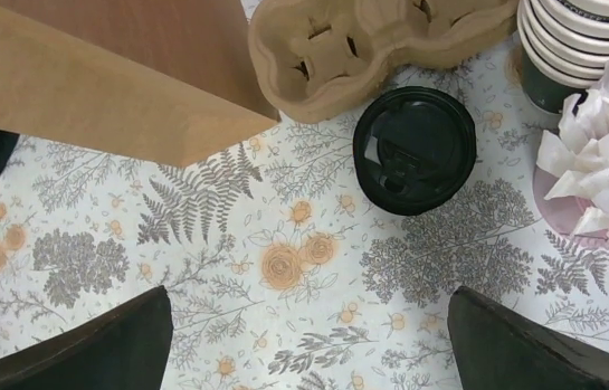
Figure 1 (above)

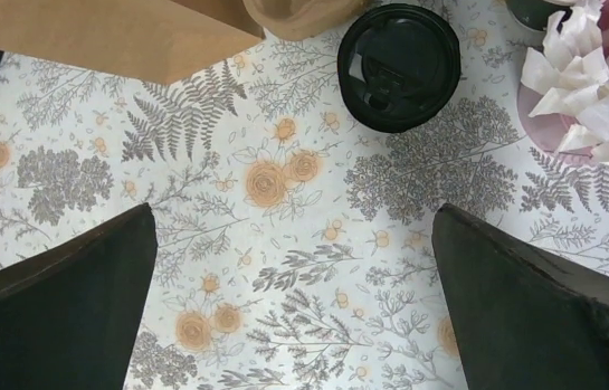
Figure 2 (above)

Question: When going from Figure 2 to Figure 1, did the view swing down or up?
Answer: up

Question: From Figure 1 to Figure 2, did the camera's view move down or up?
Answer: down

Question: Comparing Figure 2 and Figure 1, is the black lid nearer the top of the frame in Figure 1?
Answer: no

